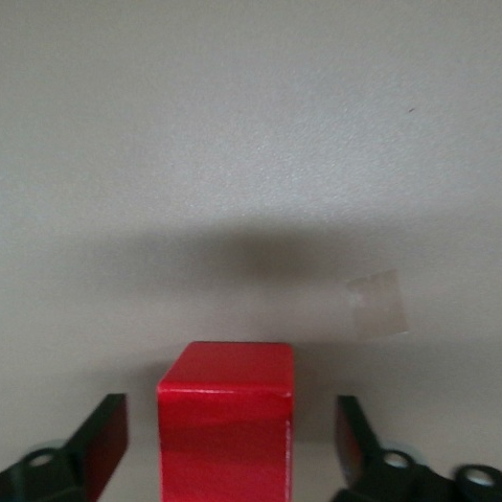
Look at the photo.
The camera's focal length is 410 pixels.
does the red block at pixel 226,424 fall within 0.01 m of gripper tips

no

